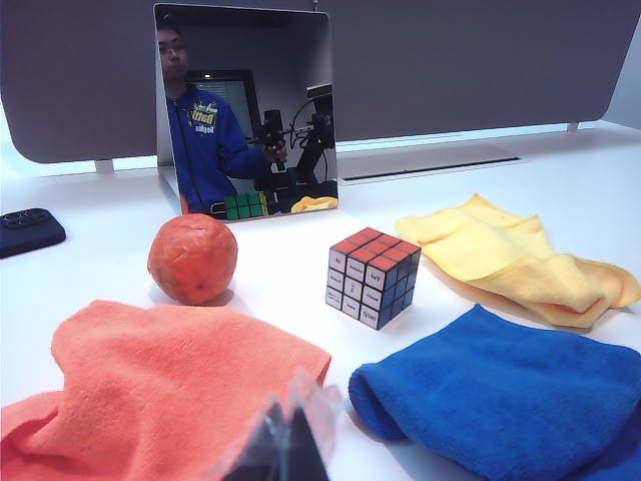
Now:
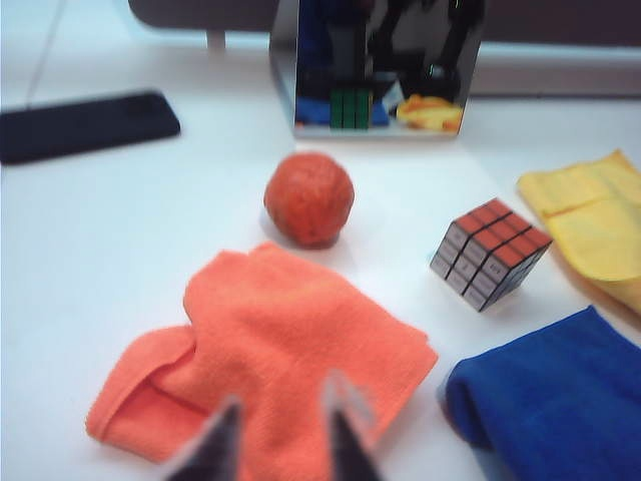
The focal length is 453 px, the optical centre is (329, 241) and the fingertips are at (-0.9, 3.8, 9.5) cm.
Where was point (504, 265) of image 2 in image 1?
[380, 270]
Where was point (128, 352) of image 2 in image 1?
out of view
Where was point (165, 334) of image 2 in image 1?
[38, 397]
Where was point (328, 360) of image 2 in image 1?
[216, 379]
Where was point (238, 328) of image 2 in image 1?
[110, 356]
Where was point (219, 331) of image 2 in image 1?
[87, 361]
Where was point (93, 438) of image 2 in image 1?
out of view
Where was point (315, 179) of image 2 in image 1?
[194, 231]
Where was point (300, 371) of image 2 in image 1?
[187, 394]
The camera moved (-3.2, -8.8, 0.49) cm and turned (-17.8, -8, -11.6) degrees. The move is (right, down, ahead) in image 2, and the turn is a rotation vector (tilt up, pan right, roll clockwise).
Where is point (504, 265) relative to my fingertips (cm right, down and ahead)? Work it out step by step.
In image 1: (380, 270)
Lens distortion: small
With the camera's turn undone = (380, 270) rotated by (17.8, 8, 11.6) degrees = (455, 144)
Disparity in y = 144 - 265 = -121 px
Pixels from centre = 144 - 241 = -97 px
Depth = (focal length * move down - pixels from centre * move ahead) / disparity = (453 * (-8.8) - (-97) * 0.49) / (-121) = (-3986.4 - (-47.53)) / (-121) = -3938.87 / (-121) = 32.6 cm
Right of the camera = (x - centre x) * depth / focal length = (504 - 329) * 32.6 / 453 = 12.6 cm
Down from the camera = (y - centre y) * depth / focal length = (265 - 241) * 32.6 / 453 = 1.7 cm
Offset = (right, down, depth) - fingertips = (12.6, 1.7, 32.6) - (-0.9, 3.8, 9.5) = (13.5, -2.1, 23.1) cm
Between the fingers? no
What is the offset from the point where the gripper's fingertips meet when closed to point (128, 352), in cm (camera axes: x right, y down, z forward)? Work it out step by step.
In image 1: out of view, so can't triangulate
Estimated depth ≈ 27.0 cm
Right of the camera ≈ -11.8 cm
Down from the camera ≈ 6.5 cm
Offset = (right, down, depth) - fingertips = (-11.8, 6.5, 27.0) - (-0.9, 3.8, 9.5) = (-10.9, 2.7, 17.5) cm
Between the fingers? no
